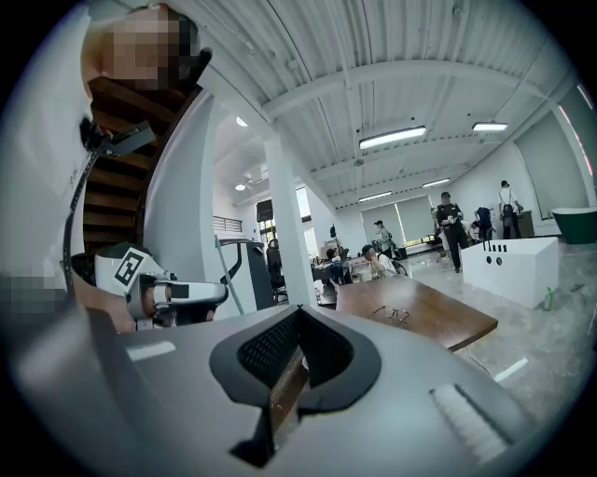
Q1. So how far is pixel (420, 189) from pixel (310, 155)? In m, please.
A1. approx. 4.3 m

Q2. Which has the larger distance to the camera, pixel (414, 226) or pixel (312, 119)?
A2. pixel (414, 226)

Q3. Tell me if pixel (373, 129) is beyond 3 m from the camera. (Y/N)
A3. N

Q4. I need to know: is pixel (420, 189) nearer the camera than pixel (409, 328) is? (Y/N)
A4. N

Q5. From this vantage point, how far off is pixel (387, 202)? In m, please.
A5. approx. 4.5 m

